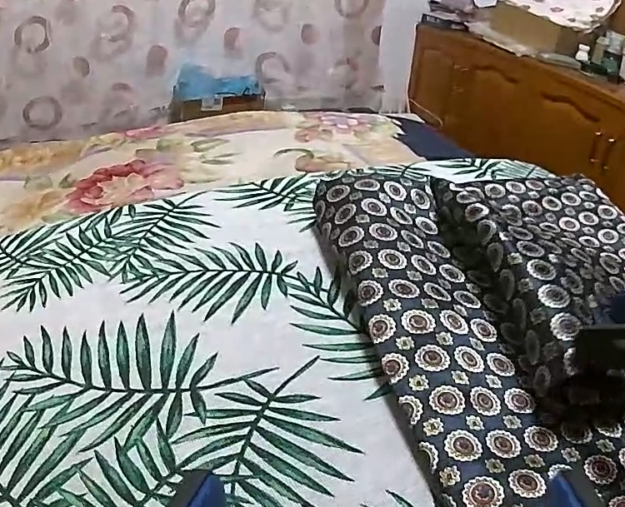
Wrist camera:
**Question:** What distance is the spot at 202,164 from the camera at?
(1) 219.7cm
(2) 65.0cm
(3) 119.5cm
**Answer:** 3

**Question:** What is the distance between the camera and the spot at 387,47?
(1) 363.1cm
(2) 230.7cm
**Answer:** 2

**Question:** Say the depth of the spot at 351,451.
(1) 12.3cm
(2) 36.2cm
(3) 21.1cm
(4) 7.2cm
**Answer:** 3

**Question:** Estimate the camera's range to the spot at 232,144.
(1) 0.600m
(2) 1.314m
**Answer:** 2

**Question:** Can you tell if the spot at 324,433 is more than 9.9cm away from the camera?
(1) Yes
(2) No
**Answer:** 1

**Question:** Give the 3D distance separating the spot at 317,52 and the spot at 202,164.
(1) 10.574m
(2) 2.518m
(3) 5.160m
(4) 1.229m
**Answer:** 4

